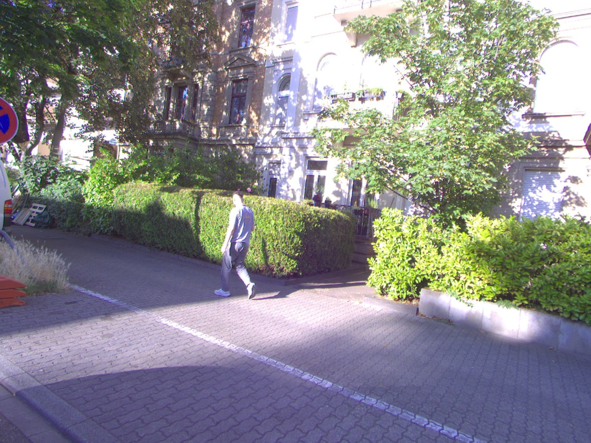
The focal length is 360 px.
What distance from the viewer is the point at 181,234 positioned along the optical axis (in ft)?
30.2

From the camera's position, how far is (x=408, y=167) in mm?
6661

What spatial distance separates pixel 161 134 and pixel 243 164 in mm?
6962

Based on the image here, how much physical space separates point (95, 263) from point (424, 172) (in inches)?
274

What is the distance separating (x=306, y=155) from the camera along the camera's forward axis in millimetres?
14837

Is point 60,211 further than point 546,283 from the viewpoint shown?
Yes

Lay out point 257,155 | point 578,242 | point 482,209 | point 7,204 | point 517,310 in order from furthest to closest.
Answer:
1. point 257,155
2. point 7,204
3. point 482,209
4. point 517,310
5. point 578,242

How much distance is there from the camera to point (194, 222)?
8.83m

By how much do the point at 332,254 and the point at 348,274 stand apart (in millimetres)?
1439

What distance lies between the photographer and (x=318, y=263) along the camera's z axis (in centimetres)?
862

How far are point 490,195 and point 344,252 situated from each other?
3834mm

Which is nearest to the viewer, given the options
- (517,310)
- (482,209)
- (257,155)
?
(517,310)

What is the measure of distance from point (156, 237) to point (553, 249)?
29.0ft

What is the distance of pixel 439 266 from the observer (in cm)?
591

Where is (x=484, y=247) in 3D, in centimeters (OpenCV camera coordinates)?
(290, 39, 545)

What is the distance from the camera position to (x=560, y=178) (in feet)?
36.7

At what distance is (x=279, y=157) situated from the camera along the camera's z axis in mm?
17461

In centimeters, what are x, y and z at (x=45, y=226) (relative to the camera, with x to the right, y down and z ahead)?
(-865, 16, 1314)

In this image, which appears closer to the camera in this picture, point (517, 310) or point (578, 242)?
point (578, 242)

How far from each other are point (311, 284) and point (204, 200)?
313 cm

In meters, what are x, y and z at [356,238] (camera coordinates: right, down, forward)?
(1.89, 0.51, 11.09)

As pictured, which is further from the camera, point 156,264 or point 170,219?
point 170,219

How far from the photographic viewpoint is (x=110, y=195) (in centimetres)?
1117
